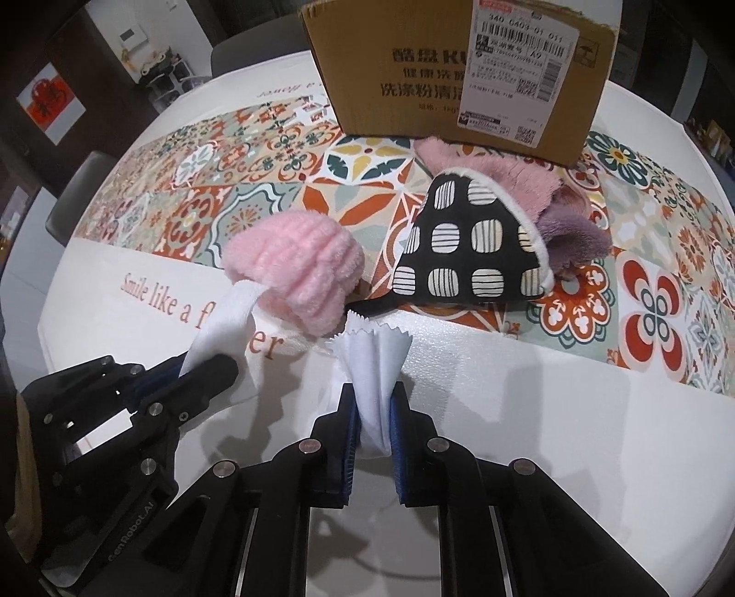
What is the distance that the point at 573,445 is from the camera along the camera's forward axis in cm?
12.6

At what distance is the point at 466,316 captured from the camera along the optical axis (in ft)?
0.543

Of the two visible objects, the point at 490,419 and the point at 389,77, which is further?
the point at 389,77

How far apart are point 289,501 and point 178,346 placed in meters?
0.206

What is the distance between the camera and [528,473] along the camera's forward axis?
0.197 ft

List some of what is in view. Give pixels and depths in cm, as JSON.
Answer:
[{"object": "black dotted pouch", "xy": [473, 248], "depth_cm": 13.1}, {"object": "white zigzag-edged cloth", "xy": [375, 354], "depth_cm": 10.6}]

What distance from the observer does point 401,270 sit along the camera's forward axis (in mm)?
161

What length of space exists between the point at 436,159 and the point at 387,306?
0.394 ft

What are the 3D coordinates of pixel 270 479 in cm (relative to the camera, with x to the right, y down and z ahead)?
(-2.6, 4.2, 6.1)

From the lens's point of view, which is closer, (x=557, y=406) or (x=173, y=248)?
(x=557, y=406)

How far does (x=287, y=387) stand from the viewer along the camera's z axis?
171 mm

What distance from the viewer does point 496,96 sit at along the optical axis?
15.3 centimetres

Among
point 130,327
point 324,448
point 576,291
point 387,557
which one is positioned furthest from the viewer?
point 130,327

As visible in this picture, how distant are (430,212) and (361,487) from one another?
0.161 metres

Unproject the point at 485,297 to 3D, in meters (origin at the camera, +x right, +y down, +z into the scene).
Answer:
(0.059, -0.010, 0.138)

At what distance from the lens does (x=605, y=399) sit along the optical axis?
0.129 meters

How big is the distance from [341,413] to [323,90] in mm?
417

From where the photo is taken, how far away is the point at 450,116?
188 mm
